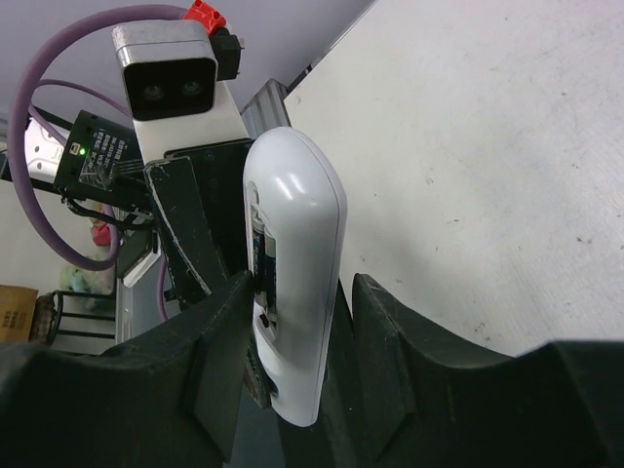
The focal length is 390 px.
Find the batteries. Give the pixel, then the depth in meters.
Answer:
(259, 249), 0.134 meters

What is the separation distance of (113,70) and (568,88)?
0.573 meters

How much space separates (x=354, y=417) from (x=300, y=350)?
26.3cm

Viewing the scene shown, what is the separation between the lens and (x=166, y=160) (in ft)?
0.599

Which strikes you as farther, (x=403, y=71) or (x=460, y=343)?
(x=403, y=71)

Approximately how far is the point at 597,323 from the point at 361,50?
41.4 cm

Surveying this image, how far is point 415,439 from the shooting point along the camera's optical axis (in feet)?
0.225

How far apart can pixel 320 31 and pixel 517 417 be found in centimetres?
64.9

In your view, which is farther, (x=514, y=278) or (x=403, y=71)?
(x=403, y=71)

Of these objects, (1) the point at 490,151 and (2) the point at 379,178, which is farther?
(2) the point at 379,178

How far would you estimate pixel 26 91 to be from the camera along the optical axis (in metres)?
0.183

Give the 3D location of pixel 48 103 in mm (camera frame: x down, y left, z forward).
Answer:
(-199, 403, 585)

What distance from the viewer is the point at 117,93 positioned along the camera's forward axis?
0.591 meters

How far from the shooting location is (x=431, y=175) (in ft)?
1.255

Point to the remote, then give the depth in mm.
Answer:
(297, 254), 115 mm

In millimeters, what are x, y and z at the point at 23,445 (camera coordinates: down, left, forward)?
(20, 26, 35)

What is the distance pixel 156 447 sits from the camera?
63mm

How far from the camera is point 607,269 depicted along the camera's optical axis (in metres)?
0.263

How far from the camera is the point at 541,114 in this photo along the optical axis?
0.323m
